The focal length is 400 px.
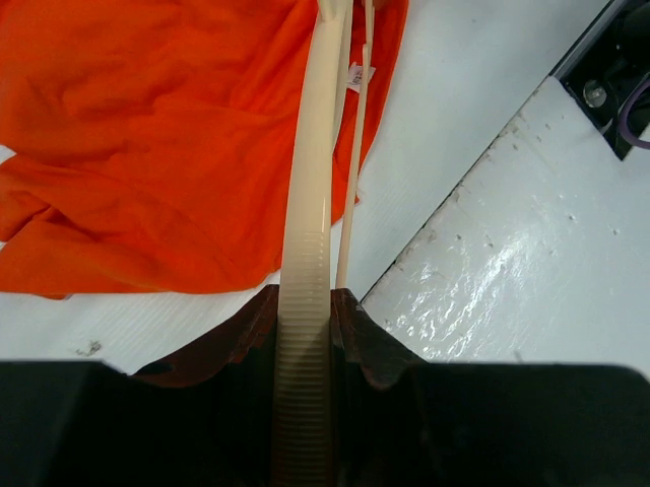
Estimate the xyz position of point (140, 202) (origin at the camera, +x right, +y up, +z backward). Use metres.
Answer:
(-0.132, 0.035, -0.290)

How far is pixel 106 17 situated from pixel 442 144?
0.289 m

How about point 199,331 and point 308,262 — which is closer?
point 308,262

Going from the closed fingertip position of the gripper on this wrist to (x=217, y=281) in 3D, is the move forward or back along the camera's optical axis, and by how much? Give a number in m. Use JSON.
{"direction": "forward", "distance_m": 0.143}

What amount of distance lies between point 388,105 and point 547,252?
8.69 inches

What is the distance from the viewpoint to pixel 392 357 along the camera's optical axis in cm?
7.9

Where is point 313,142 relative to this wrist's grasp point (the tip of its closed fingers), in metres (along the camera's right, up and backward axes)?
(0.003, 0.052, 0.019)

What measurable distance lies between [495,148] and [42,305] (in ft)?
1.346

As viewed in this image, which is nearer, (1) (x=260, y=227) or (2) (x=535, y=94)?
(1) (x=260, y=227)

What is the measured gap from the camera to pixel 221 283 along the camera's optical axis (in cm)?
29.3

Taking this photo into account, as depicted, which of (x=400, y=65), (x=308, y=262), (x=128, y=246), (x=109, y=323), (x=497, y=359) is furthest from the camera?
(x=497, y=359)

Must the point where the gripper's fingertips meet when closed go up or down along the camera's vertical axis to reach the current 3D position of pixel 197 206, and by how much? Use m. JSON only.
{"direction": "up", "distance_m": 0.049}

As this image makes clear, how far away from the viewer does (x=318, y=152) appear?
13.0cm

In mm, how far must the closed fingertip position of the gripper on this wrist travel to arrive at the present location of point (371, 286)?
211

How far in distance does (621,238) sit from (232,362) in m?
0.492

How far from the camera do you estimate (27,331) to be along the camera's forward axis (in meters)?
0.284

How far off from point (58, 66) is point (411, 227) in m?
0.296

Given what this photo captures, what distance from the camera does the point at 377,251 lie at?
0.354m

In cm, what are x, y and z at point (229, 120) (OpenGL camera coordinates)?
(-7.3, 10.2, -31.2)

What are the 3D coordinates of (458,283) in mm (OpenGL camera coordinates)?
(130, -32, -375)

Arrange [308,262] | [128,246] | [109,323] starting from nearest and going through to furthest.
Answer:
[308,262] < [128,246] < [109,323]

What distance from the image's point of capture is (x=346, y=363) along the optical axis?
76 mm

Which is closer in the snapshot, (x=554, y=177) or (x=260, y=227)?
(x=260, y=227)

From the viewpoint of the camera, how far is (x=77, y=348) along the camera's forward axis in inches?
11.54

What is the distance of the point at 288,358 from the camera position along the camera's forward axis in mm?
108

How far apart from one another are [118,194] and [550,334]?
419 mm

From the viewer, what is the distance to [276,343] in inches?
4.37
